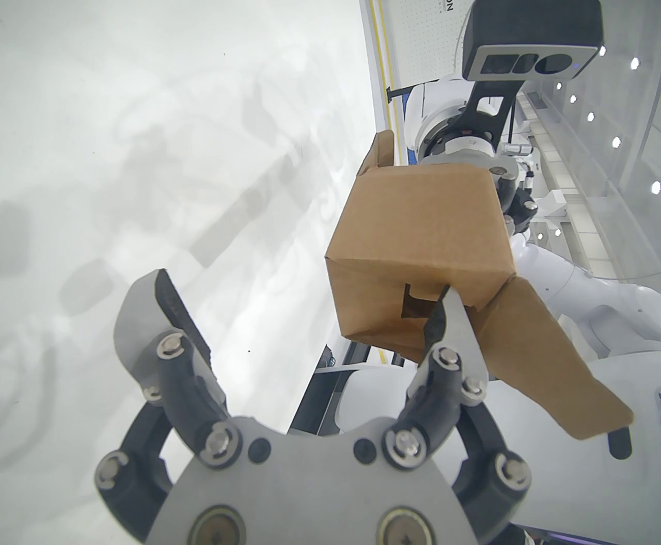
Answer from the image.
Can you estimate how far the spot at pixel column 326, row 491 is from the carton seen at column 417, row 227? [cm] A rough figure will do. Leave out the unit.
Answer: 11
At what distance from the camera does the carton seen at column 417, row 227 appear? [cm] A rough figure will do. Leave out the unit.
Answer: 12
Is it the spot at pixel column 528, row 61 or the spot at pixel column 424, row 123 that's farther from the camera?
Answer: spot at pixel column 424, row 123
Does the camera see the spot at pixel column 115, row 156 at a greater distance than the spot at pixel column 316, row 493?
Answer: Yes
